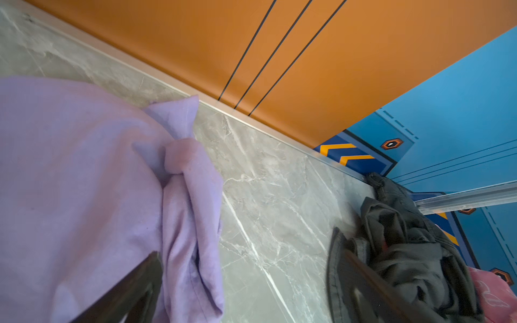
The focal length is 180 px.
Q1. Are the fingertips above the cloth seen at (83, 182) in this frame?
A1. No.

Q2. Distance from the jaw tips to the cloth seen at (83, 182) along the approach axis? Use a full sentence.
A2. Moving straight along its axis, the tool tip reaches the level of the cloth seen at (83, 182) after 8.5 centimeters.

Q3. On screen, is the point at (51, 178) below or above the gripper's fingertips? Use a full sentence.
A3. The point at (51, 178) appears above the gripper's fingertips in the photo.

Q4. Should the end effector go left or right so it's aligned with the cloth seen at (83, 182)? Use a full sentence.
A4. To reach the cloth seen at (83, 182), the hand has to go left.

